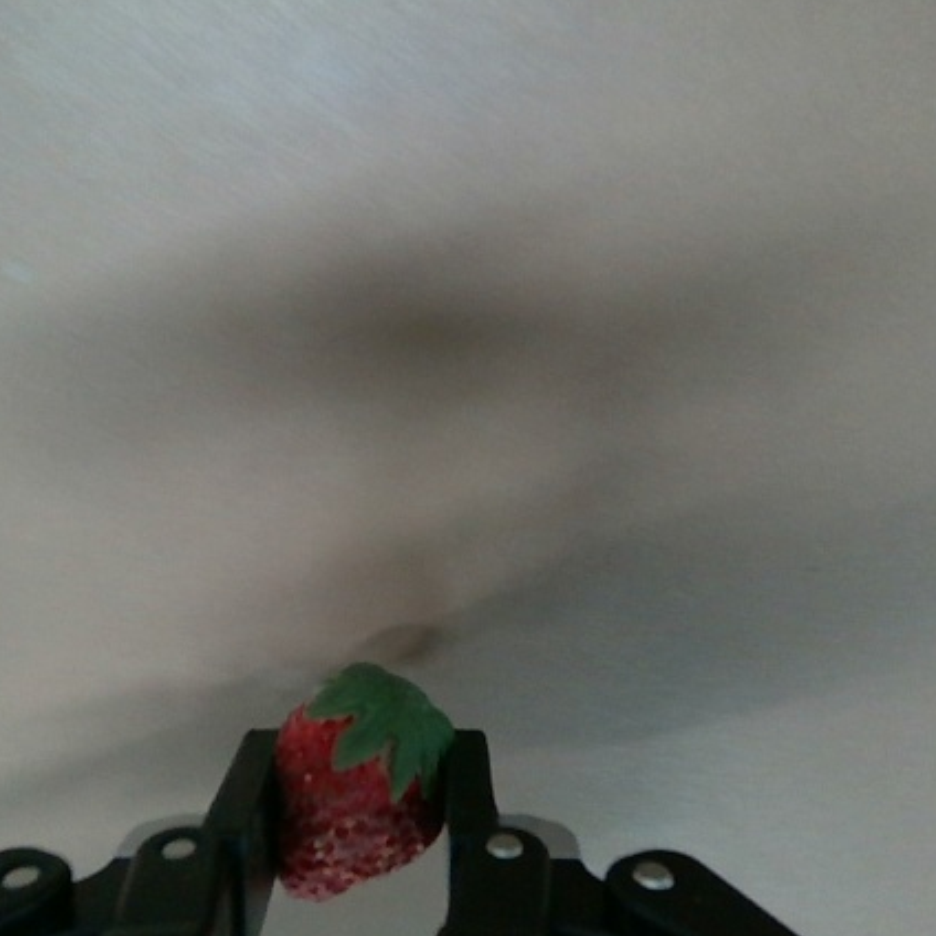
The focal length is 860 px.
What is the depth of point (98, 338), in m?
0.14
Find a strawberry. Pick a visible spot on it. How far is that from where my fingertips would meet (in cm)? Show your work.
Where the fingertips would meet: pixel (361, 781), depth ≈ 16.4 cm
Strawberry: pixel (360, 751), depth ≈ 13.6 cm
Ahead = object depth − fingertip depth = 13.6 − 16.4 = -2.8 cm
Right of the fingertips ≈ 0.2 cm
Down from the fingertips ≈ -1.6 cm
Total distance = √(ahead² + right² + down²) = √((-2.8)² + 0.2² + (-1.6)²) = 3.2 cm
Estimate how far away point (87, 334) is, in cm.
14.1
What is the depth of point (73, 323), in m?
0.14
